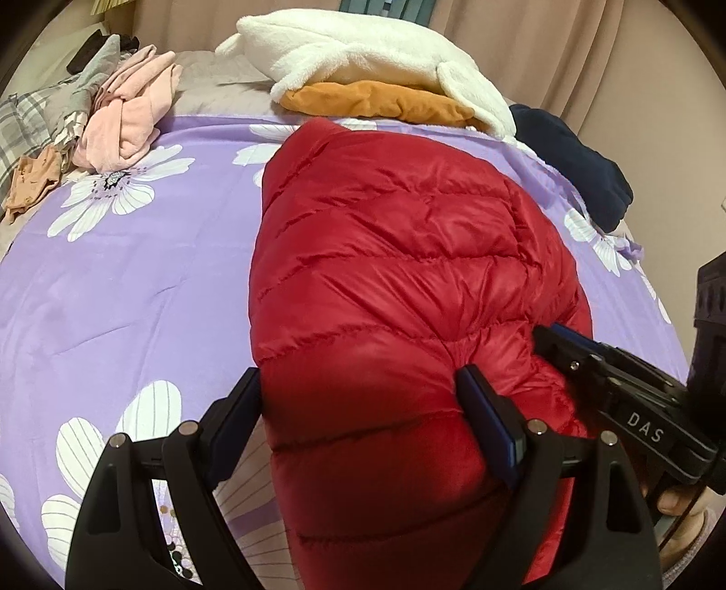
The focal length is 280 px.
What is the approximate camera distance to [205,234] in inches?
9.12

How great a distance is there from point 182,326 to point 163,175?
0.26 meters

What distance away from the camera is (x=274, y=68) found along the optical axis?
12.07 inches

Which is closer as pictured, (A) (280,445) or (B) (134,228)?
(A) (280,445)

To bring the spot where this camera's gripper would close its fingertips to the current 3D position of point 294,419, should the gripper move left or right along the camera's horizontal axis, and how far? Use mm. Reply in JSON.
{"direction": "left", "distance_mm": 27}

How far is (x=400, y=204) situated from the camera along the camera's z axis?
122mm

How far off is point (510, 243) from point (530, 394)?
0.08 m

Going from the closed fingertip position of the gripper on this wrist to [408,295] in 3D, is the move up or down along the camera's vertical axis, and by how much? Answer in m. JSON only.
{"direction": "up", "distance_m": 0.036}

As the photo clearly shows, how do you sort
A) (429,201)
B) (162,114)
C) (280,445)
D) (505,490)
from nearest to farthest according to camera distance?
1. (505,490)
2. (280,445)
3. (429,201)
4. (162,114)

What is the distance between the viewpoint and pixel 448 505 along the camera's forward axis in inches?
2.87

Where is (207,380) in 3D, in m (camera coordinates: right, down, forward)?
(-0.102, 0.053, 0.155)

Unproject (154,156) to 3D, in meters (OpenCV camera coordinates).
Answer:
(-0.338, -0.229, 0.312)

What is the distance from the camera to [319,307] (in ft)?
0.34

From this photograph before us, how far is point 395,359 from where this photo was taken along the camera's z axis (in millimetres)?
100

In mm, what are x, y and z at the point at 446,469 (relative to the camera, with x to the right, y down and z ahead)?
(28, 58, 79)

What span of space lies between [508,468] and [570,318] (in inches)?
5.92

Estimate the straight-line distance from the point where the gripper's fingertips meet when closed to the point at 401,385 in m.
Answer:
0.04

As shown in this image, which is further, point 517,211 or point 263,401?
point 517,211

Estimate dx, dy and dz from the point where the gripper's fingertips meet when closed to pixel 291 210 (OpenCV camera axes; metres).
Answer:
(-0.036, -0.079, 0.003)

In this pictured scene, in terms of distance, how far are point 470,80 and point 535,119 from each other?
0.16 m

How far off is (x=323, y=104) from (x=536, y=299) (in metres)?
0.36

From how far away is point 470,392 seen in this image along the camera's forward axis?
9.6 cm

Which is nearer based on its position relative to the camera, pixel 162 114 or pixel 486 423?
pixel 486 423

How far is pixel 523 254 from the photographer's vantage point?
0.13 meters

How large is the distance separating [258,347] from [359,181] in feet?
0.29

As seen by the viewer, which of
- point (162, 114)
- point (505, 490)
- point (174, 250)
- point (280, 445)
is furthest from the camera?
point (162, 114)

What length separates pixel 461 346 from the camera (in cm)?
11.7
